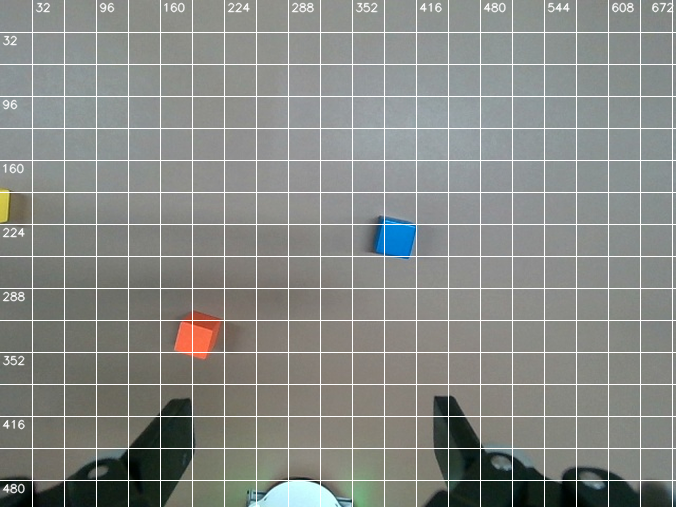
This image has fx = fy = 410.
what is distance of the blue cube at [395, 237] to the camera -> 584 mm
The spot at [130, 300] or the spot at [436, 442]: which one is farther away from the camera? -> the spot at [130, 300]
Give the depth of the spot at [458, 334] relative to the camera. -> 661 mm
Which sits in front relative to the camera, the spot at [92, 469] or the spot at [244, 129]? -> the spot at [92, 469]
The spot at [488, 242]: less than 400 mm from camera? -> nope
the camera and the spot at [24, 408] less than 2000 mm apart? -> yep
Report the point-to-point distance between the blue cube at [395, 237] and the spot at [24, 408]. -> 683 mm
